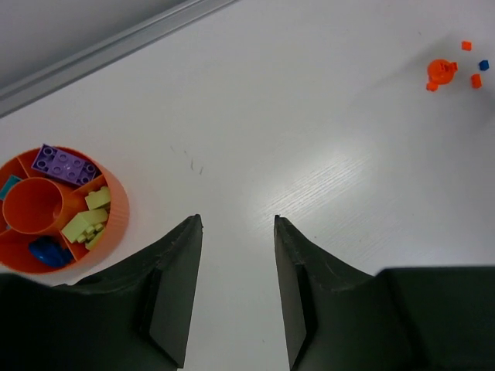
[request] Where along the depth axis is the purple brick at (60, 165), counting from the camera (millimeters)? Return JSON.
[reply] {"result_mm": 353}
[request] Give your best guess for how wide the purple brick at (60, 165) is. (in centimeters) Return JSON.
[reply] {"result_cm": 3.3}
